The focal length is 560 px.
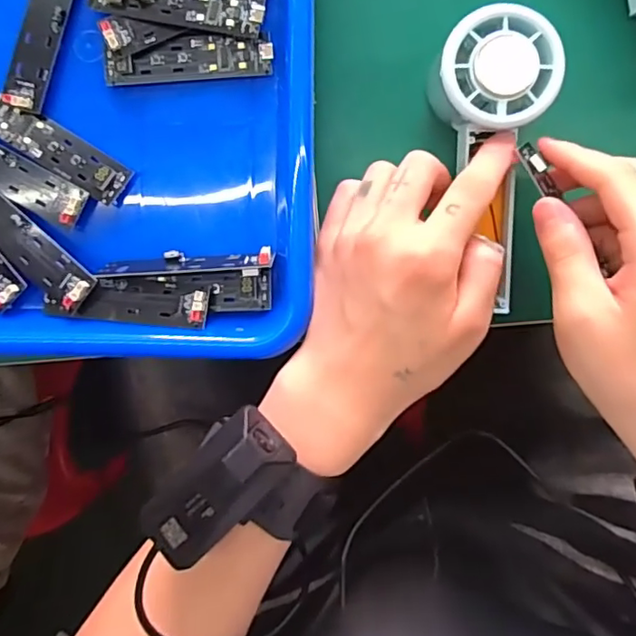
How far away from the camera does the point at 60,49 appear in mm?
288

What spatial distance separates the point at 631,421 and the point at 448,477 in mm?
151

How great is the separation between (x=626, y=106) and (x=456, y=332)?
18.4 cm

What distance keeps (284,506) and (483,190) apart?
17.3cm

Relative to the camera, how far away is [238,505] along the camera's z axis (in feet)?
0.82

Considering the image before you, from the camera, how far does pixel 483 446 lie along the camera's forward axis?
375 mm

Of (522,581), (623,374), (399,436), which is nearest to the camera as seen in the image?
(623,374)

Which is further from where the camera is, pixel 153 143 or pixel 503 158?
pixel 153 143

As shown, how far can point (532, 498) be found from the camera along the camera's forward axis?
37.0 centimetres

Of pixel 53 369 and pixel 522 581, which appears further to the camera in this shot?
pixel 53 369

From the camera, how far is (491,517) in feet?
1.24

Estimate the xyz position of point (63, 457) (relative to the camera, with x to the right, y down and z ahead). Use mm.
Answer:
(-313, 162, 729)

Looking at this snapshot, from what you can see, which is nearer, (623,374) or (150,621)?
(623,374)

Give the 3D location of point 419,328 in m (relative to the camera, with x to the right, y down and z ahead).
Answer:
(0.045, 0.002, 0.256)

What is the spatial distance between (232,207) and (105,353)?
10.0 cm

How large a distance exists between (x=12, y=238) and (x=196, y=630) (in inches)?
8.58

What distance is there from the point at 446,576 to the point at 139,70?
1.199 feet

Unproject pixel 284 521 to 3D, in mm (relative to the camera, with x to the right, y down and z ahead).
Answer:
(-16, 90, 281)

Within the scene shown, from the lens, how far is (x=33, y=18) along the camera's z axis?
0.938 feet

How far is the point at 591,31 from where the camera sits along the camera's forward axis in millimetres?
298

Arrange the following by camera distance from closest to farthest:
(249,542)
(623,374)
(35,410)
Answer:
(623,374), (249,542), (35,410)

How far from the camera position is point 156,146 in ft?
0.98

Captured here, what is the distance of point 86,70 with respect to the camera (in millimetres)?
291
